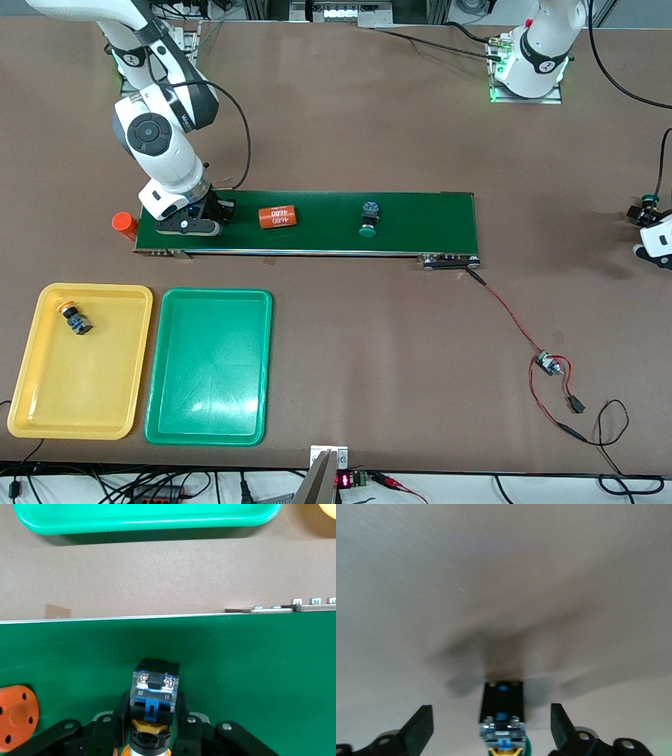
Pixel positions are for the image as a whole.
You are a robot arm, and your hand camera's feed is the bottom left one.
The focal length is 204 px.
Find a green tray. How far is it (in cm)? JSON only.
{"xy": [146, 517], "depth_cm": 19.8}
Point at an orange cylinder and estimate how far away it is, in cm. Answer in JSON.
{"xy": [16, 716], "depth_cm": 14.2}
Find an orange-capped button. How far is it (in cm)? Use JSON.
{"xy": [153, 700], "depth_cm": 12.3}
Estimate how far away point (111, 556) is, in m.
0.216
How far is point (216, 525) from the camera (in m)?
0.187
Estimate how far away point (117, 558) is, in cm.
21.6
